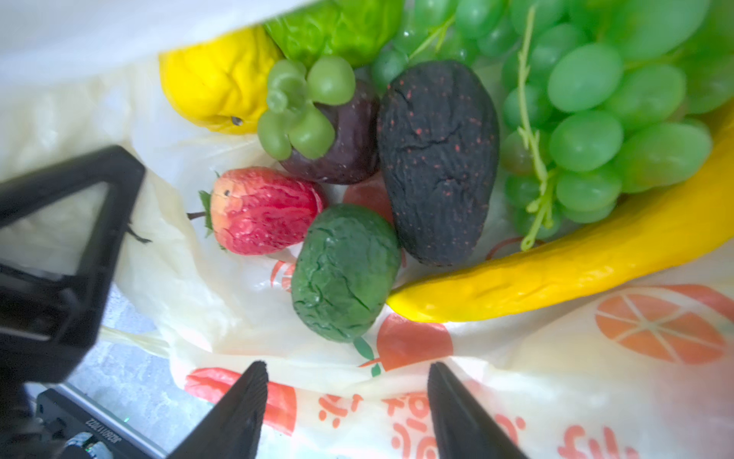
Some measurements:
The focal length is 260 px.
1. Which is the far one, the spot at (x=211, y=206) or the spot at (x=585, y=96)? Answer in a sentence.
Of the two, the spot at (x=211, y=206) and the spot at (x=585, y=96), the farther is the spot at (x=211, y=206).
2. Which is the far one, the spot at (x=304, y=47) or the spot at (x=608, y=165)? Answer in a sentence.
Of the two, the spot at (x=304, y=47) and the spot at (x=608, y=165), the farther is the spot at (x=304, y=47).
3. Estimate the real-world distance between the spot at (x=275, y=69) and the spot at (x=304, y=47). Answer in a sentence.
The distance separating the spot at (x=275, y=69) and the spot at (x=304, y=47) is roughly 0.024 metres.
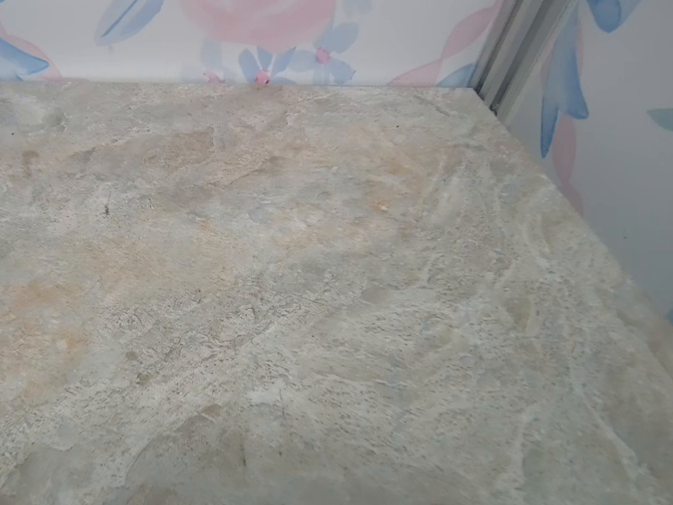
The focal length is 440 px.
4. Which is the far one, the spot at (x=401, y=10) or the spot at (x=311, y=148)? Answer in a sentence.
Of the two, the spot at (x=401, y=10) and the spot at (x=311, y=148), the farther is the spot at (x=401, y=10).
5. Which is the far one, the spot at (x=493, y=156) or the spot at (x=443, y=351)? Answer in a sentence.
Of the two, the spot at (x=493, y=156) and the spot at (x=443, y=351), the farther is the spot at (x=493, y=156).
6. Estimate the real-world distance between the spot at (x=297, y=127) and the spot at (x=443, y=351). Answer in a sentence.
The distance separating the spot at (x=297, y=127) and the spot at (x=443, y=351) is roughly 0.204 metres.
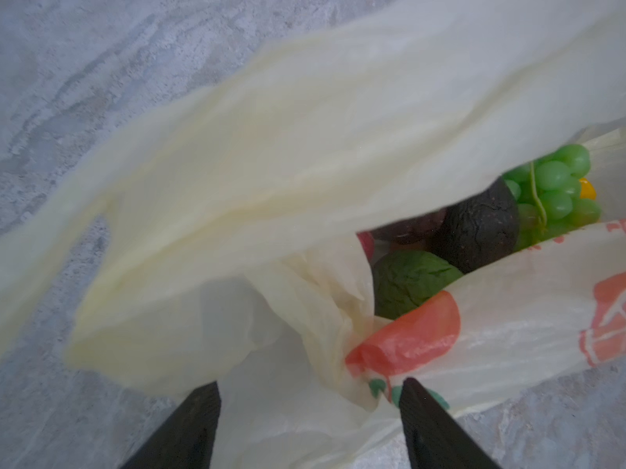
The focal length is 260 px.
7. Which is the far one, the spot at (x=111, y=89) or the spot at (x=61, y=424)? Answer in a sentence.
Of the two, the spot at (x=111, y=89) and the spot at (x=61, y=424), the farther is the spot at (x=111, y=89).
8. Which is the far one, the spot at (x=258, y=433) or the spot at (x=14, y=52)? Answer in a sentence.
Of the two, the spot at (x=258, y=433) and the spot at (x=14, y=52), the farther is the spot at (x=14, y=52).
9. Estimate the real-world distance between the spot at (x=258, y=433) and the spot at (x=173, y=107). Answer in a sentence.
The distance separating the spot at (x=258, y=433) and the spot at (x=173, y=107) is roughly 0.202 metres.
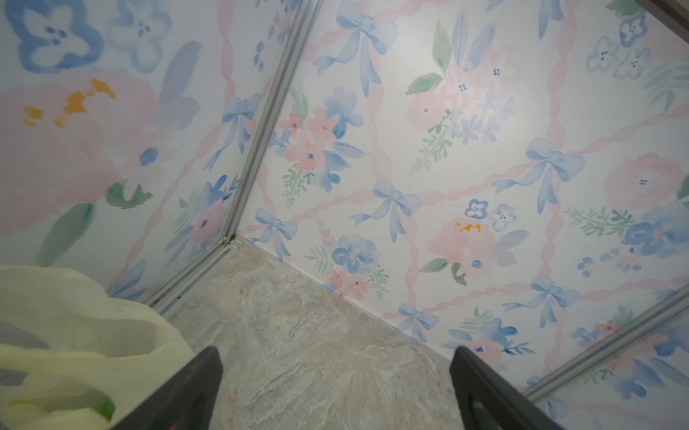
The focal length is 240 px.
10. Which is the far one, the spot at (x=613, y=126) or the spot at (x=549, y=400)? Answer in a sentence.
Of the two, the spot at (x=613, y=126) and the spot at (x=549, y=400), the farther is the spot at (x=549, y=400).
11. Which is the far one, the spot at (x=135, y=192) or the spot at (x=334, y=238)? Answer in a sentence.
Of the two, the spot at (x=135, y=192) and the spot at (x=334, y=238), the farther is the spot at (x=334, y=238).
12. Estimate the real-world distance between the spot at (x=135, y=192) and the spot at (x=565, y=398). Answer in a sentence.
The distance separating the spot at (x=135, y=192) and the spot at (x=565, y=398) is roughly 1.272 metres.
